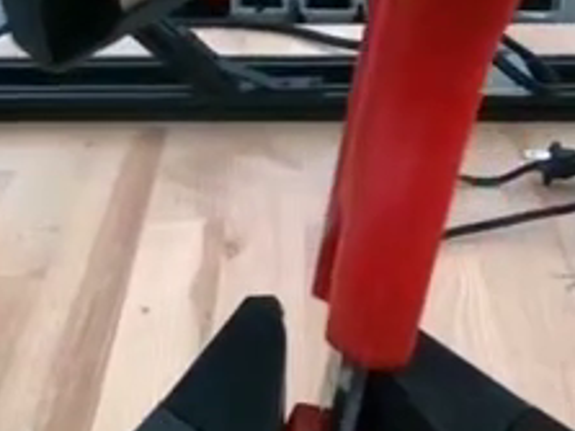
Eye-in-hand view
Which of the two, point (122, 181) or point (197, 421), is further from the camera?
point (122, 181)
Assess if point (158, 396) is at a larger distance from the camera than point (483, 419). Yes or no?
Yes.
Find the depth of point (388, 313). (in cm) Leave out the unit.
8.0
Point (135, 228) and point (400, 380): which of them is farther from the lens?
point (135, 228)
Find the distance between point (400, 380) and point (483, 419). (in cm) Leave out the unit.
1.0
